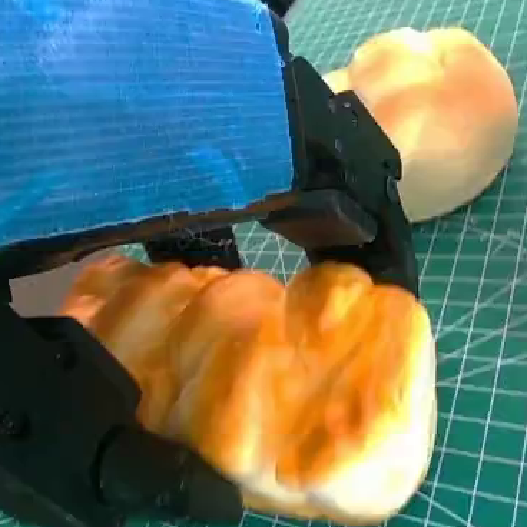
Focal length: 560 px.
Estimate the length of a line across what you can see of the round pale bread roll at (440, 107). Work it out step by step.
Actual span ≈ 6.4 cm
Endpoints: (403, 27), (479, 192)
Apparent span = √((479 − 403)² + (192 − 27)²) = 182 px
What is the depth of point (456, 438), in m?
0.14
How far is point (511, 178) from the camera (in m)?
0.20
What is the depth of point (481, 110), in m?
0.18
